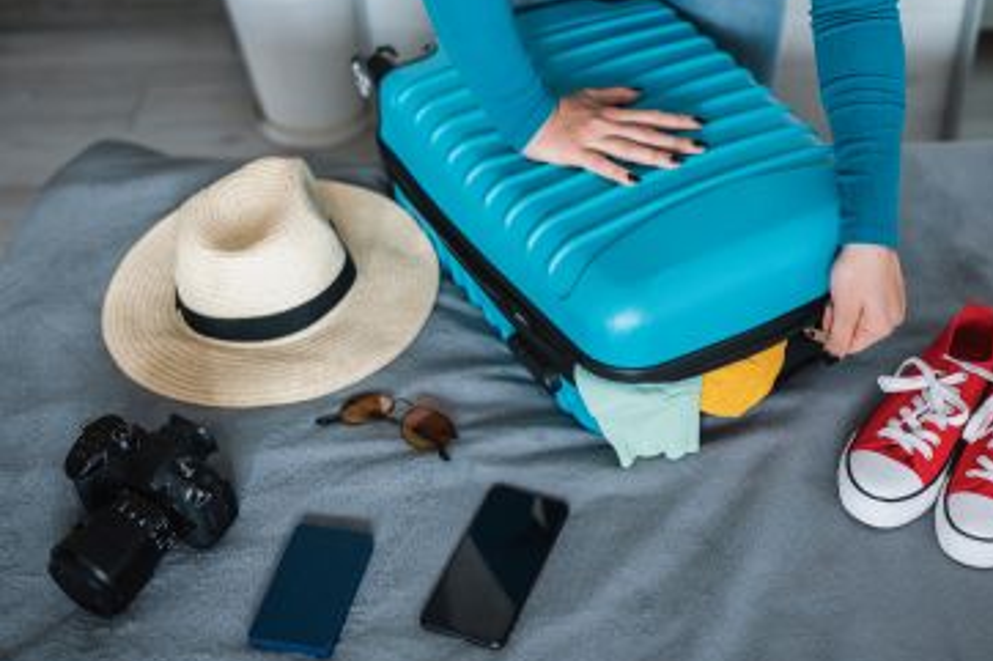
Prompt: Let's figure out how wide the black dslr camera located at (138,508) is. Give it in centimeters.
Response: 14.0 cm, roughly.

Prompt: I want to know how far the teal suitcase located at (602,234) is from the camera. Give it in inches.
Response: It's roughly 52.8 in from the lens.

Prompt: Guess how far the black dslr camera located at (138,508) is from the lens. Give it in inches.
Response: It's roughly 51.8 in from the lens.

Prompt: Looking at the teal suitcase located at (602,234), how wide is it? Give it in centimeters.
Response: Somewhere near 35.3 cm.

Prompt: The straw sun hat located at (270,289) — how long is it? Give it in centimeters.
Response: Roughly 32.3 cm.

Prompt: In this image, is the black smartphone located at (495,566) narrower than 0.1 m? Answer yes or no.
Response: yes

